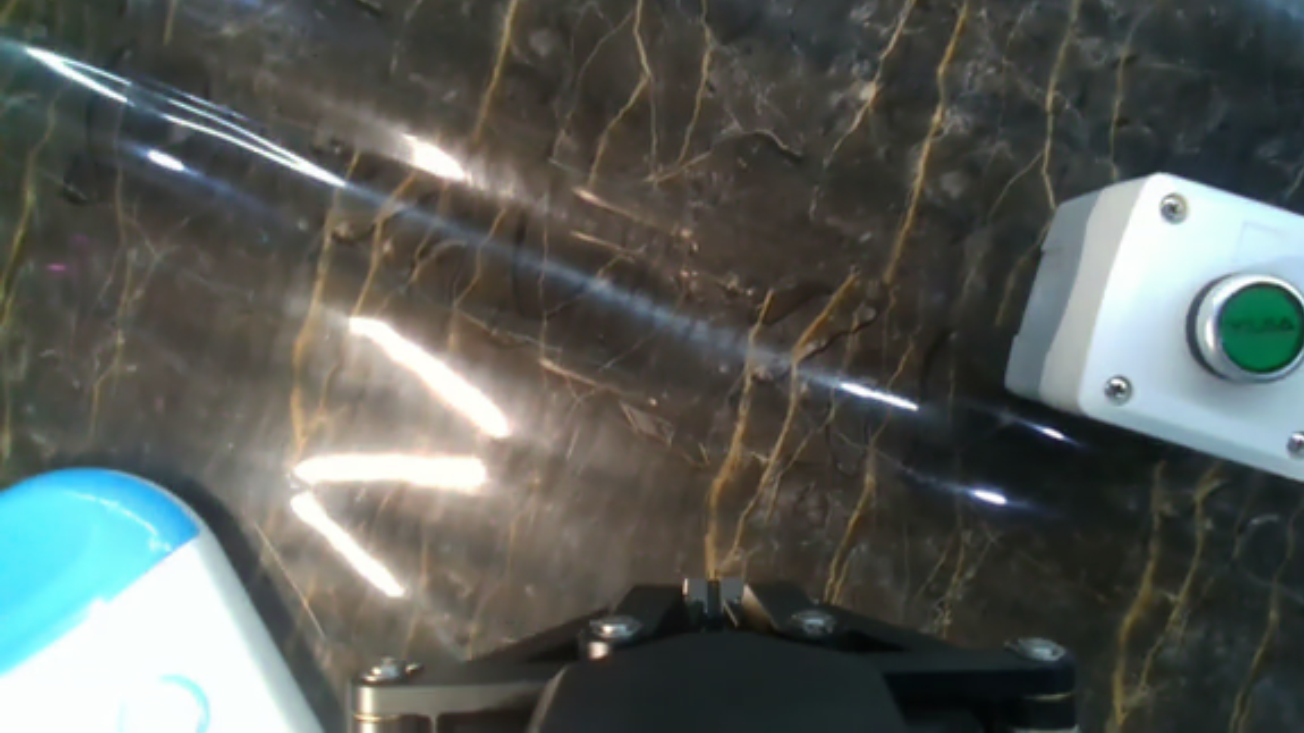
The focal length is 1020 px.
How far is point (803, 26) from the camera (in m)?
0.35
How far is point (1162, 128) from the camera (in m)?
0.35
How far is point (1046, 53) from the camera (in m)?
0.35
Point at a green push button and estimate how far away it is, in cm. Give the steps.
Location: (1262, 312)
Edge pixels: (1263, 284), (1263, 373)
Apparent size = 373 - 284 = 89 px
Actual size: about 2.3 cm
Distance from the camera = focal length * actual size / apparent size = 1020 * 2.3 / 89 = 26.4 cm
